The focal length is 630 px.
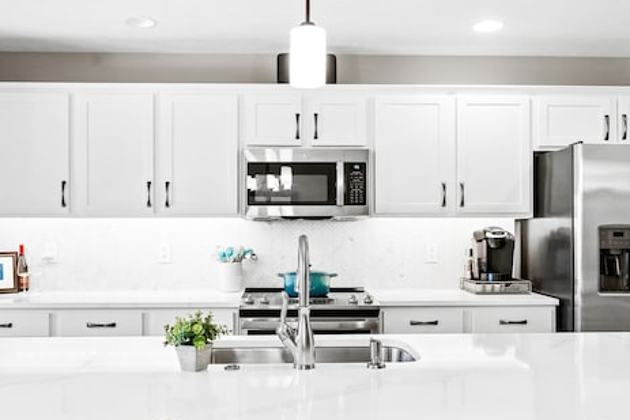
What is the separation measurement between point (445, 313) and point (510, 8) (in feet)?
5.48

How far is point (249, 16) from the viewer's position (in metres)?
3.45

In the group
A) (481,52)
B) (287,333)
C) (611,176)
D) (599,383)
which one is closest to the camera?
(599,383)

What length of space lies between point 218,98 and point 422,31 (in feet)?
4.15

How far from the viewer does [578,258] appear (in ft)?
11.1

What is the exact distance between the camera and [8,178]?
3.70 meters

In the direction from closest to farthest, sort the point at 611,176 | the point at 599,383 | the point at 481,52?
the point at 599,383, the point at 611,176, the point at 481,52

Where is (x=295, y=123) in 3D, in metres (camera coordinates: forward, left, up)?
(3.83, 0.12, 0.53)

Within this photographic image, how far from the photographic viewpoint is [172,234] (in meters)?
4.08

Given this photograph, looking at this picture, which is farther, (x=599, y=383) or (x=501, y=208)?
(x=501, y=208)

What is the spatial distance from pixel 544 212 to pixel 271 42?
6.41 feet

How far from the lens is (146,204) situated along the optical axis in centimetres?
376

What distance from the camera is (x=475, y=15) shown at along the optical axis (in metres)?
3.44

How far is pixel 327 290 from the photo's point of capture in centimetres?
362

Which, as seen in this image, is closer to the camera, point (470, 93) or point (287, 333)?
point (287, 333)

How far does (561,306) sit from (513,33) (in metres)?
1.61

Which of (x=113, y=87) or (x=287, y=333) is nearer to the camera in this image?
(x=287, y=333)

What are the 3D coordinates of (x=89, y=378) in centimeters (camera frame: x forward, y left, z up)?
(165, 61, -45)

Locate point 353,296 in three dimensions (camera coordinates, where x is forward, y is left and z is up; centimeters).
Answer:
(371, -23, -52)

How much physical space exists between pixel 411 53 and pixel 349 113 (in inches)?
25.7

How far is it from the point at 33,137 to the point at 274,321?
1.82 m

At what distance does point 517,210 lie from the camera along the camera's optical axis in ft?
12.7

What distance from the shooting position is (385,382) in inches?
63.8
